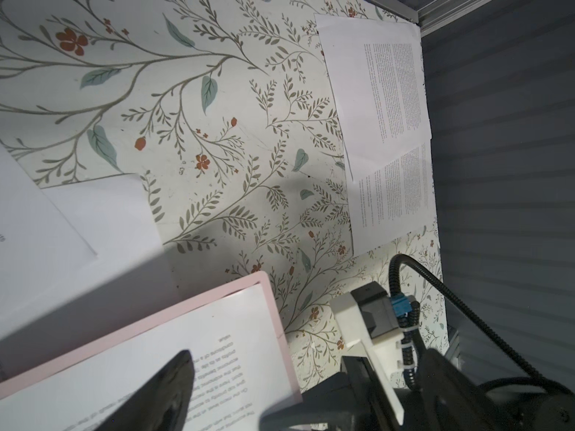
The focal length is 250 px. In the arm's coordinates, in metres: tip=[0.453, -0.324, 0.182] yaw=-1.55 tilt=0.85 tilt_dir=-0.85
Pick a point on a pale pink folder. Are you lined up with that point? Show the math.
Pale pink folder: at (14, 384)
Where the gripper would land, going straight down: (193, 298)
Error right in the picture ≈ -0.092 m
Error up in the picture ≈ -0.038 m
Picture right, in the arm's axes = (cos(yaw), sin(yaw)) = (cos(-1.55), sin(-1.55)) = (0.021, -1.000)
Picture up, in the arm's axes = (-sin(yaw), cos(yaw)) = (1.000, 0.021)
Move = error right · picture right + error up · picture up = -0.092 · (0.021, -1.000) + (-0.038) · (1.000, 0.021) = (-0.040, 0.091) m
Goal = tip + move = (0.453, -0.324) + (-0.040, 0.091) = (0.413, -0.233) m
Distance to move = √((-0.040)² + 0.091²) = 0.099 m
Lined up (within 0.02 m)? 0.099 ≥ 0.02, so no
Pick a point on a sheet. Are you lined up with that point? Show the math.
Sheet: at (371, 49)
Where the gripper would land, going straight down: (193, 298)
Error right in the picture ≈ 0.271 m
Error up in the picture ≈ 0.317 m
Picture right, in the arm's axes = (cos(yaw), sin(yaw)) = (cos(-1.55), sin(-1.55)) = (0.021, -1.000)
Picture up, in the arm's axes = (-sin(yaw), cos(yaw)) = (1.000, 0.021)
Move = error right · picture right + error up · picture up = 0.271 · (0.021, -1.000) + 0.317 · (1.000, 0.021) = (0.323, -0.264) m
Goal = tip + move = (0.453, -0.324) + (0.323, -0.264) = (0.776, -0.588) m
Distance to move = √(0.323² + (-0.264)²) = 0.417 m
Lined up (within 0.02 m)? 0.417 ≥ 0.02, so no
